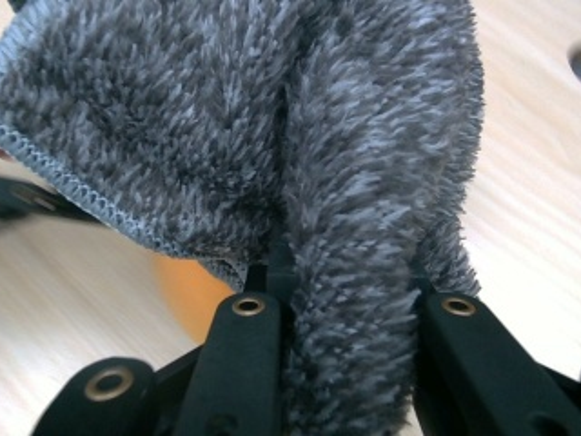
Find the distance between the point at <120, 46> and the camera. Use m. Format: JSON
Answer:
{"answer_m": 0.077}
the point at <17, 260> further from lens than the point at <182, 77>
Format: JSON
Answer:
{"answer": true}
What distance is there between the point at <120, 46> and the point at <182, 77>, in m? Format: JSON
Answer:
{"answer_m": 0.013}
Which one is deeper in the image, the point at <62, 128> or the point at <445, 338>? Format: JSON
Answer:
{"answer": "point at <62, 128>"}
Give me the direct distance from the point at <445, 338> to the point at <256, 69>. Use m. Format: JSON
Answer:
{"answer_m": 0.060}
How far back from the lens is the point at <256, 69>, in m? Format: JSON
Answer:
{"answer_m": 0.078}
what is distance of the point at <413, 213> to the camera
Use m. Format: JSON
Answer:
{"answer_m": 0.072}
